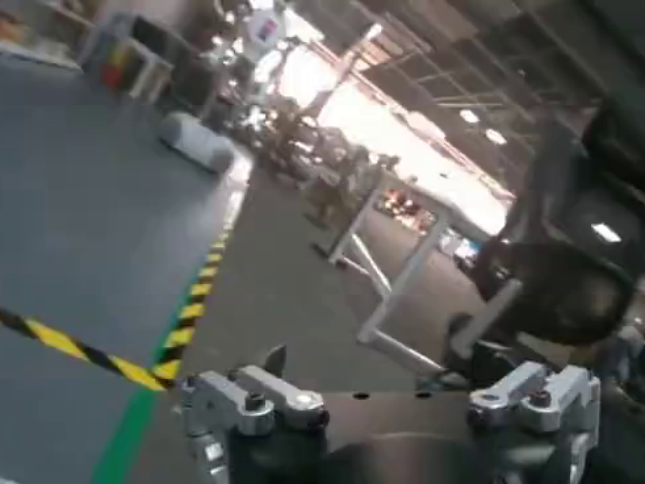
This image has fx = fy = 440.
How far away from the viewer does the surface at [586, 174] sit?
40.4 inches

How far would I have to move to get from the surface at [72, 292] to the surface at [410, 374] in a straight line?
59.7 inches

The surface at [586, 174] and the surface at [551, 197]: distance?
5.0 inches

